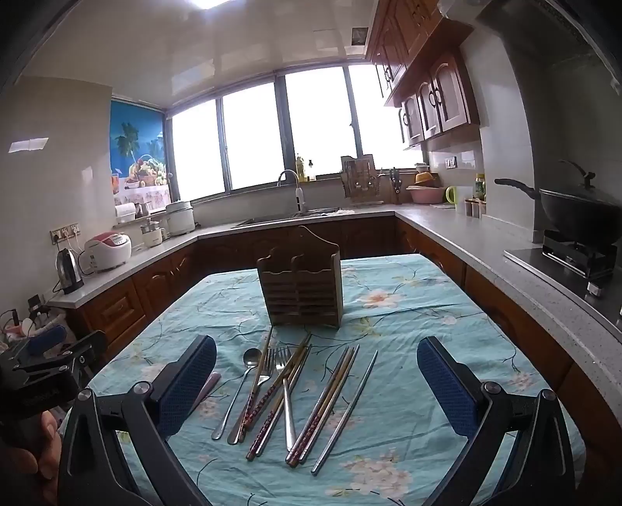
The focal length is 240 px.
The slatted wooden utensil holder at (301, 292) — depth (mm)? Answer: 436 mm
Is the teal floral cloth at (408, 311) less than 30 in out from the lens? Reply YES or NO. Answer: YES
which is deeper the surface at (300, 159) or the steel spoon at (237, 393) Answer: the surface at (300, 159)
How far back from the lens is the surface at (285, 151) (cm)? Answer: 204.3 cm
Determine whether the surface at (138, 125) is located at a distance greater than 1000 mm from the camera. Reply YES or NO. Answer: YES
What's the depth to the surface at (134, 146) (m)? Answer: 1.543 m
